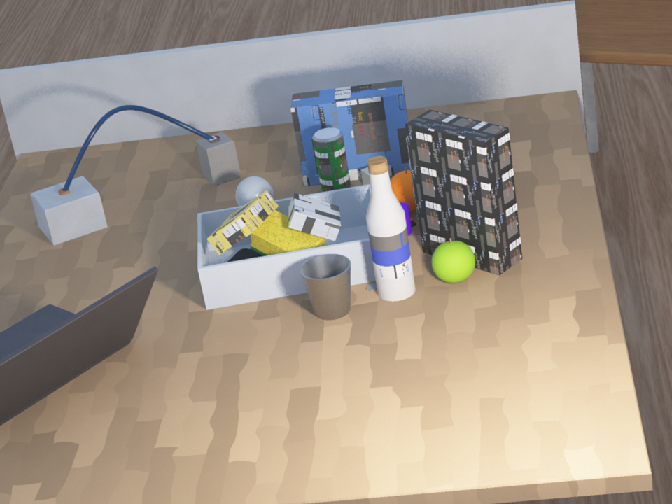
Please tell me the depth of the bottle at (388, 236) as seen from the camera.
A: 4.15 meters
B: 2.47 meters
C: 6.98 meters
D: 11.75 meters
B: 2.47 meters
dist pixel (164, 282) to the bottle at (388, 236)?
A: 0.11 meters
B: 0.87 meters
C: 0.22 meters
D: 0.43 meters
D: 0.43 meters
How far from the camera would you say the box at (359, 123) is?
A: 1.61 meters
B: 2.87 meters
B: 2.87 meters
